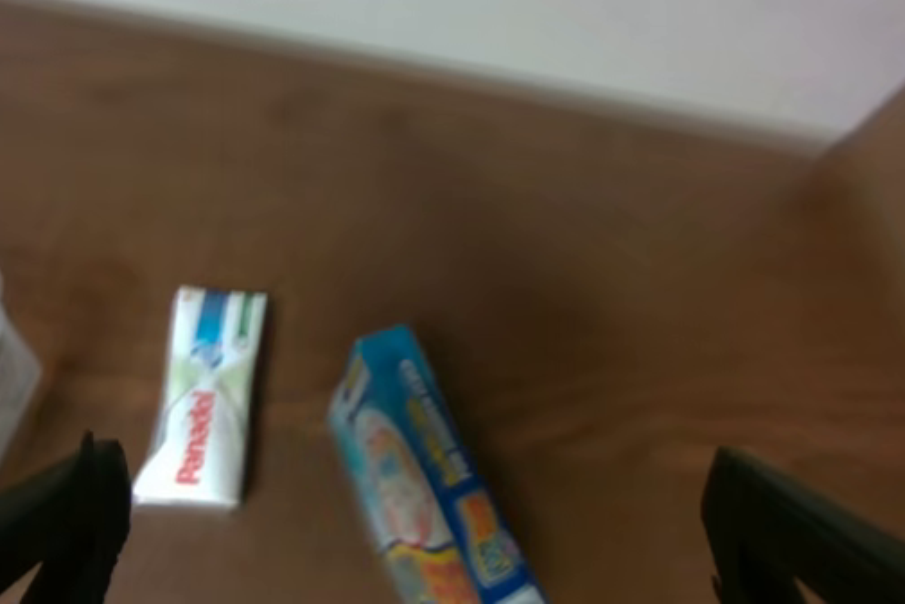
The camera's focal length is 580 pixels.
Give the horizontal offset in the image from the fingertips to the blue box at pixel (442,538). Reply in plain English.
The lateral shift required before the jaws line up with the blue box is 0.4 in right.

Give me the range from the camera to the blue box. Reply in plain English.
Seen from the camera, the blue box lies at a depth of 9.6 in.

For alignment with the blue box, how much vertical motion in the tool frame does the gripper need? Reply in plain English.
Aligning the fingers with the blue box, as seen in the wrist camera, takes a vertical move of 5.1 in down.

